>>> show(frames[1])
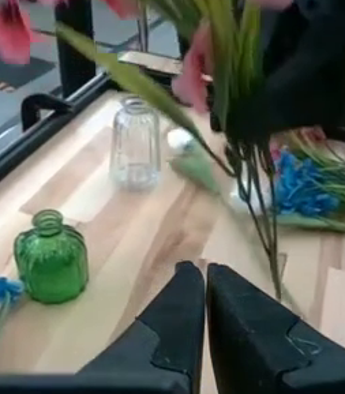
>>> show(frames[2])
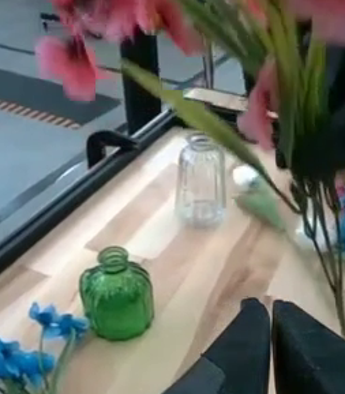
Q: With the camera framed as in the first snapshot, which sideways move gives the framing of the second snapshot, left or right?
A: left
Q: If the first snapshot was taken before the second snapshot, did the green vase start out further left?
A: yes
